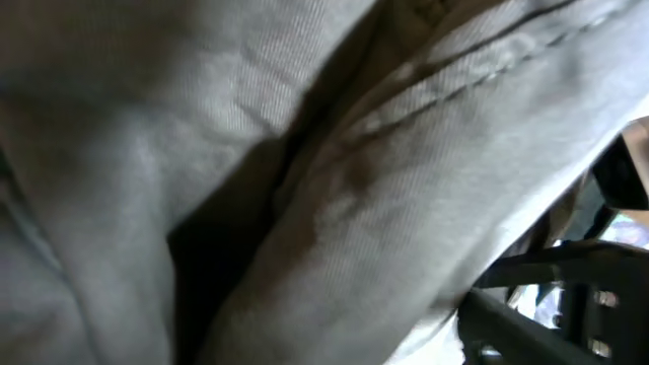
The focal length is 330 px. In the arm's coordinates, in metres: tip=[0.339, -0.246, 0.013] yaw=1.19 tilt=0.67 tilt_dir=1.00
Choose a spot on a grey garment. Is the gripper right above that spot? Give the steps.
Grey garment: pixel (451, 110)
Where the gripper would land: (322, 299)
Error right in the picture ≈ 0.021 m
Error up in the picture ≈ 0.057 m
Picture right, in the arm's axes = (cos(yaw), sin(yaw)) = (cos(1.19), sin(1.19)) = (0.372, 0.928)
Picture up, in the arm's axes = (-sin(yaw), cos(yaw)) = (-0.928, 0.372)
Move = error right × picture right + error up × picture up = 0.021 × (0.372, 0.928) + 0.057 × (-0.928, 0.372) = (-0.045, 0.041) m
New position = tip + move = (0.339, -0.246) + (-0.045, 0.041) = (0.294, -0.205) m
Length of the move = √((-0.045)² + 0.041²) = 0.061 m
Lined up (within 0.02 m)? 0.061 ≥ 0.02, so no
